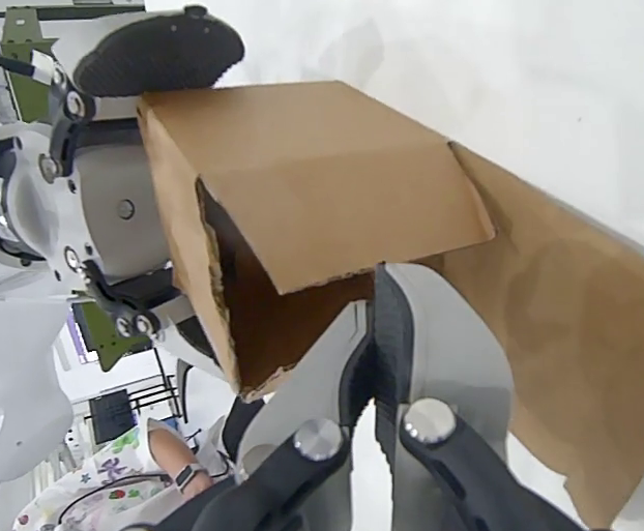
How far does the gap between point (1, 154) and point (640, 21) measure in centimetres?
26.6

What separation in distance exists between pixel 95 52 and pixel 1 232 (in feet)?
0.420

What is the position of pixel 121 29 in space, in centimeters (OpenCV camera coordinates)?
(-5.9, -7.0, 15.5)

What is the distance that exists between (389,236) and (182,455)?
0.987 metres

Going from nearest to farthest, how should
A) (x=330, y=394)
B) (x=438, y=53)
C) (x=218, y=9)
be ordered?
(x=330, y=394) < (x=438, y=53) < (x=218, y=9)

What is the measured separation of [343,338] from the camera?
0.366 feet

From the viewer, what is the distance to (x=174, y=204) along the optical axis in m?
0.168

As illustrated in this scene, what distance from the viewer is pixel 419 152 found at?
14.9cm

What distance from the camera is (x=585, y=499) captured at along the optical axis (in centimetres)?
12.7

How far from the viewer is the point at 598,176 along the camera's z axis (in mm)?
108

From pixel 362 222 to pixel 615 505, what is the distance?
0.102 m

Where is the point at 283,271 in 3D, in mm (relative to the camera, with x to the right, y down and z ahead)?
(-10, 1, 123)

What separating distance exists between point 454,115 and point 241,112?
70mm

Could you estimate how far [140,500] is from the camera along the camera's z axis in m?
0.965

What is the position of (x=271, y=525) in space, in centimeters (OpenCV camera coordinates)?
(-0.8, 3.8, 7.2)

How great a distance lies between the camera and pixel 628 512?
0.398ft

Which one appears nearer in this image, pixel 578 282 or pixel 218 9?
pixel 578 282

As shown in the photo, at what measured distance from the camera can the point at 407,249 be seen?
133 mm

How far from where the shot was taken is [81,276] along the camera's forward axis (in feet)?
0.741

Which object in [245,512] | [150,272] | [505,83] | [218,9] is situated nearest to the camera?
[245,512]

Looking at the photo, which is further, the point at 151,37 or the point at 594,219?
the point at 151,37

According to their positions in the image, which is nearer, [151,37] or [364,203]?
[364,203]

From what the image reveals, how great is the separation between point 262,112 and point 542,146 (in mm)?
93
